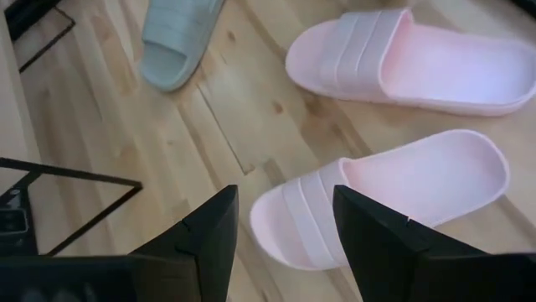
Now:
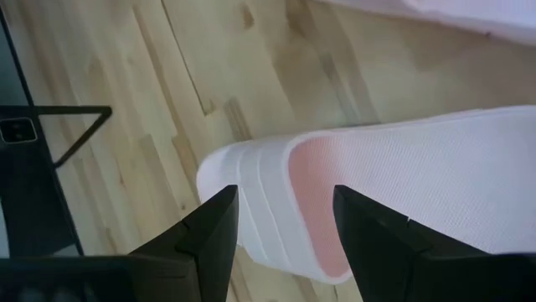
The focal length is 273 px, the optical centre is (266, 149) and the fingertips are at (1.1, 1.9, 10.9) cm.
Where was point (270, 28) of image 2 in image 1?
[296, 112]
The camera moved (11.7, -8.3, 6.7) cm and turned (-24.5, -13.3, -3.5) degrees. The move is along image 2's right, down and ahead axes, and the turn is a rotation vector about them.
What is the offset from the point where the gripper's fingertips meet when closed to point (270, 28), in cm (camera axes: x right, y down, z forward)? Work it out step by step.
Match in image 1: (296, 112)
Lens distortion: small
Without the rotation = (296, 112) rotated by (24.5, 13.3, 3.5) degrees = (383, -26)
Parallax in x = 383 − 270 = 113 px
Pixels from centre = 383 − 266 = 117 px
Depth = (focal length × move right − pixels from centre × move ahead) ÷ parallax = (273 × 11.7 − 117 × 6.7) ÷ 113 = (3194.1 − 783.9) ÷ 113 = 2410.2 ÷ 113 = 21.3 cm
Right of the camera = (x − centre x) × depth ÷ focal length = (270 − 266) × 21.3 ÷ 273 = 0.3 cm
Down from the camera = (y − centre y) × depth ÷ focal length = (28 − 149) × 21.3 ÷ 273 = -9.4 cm
Offset = (right, down, depth) − fingertips = (0.3, -9.4, 21.3) − (1.1, 1.9, 10.9) = (-0.8, -11.3, 10.4) cm
Between the fingers? no
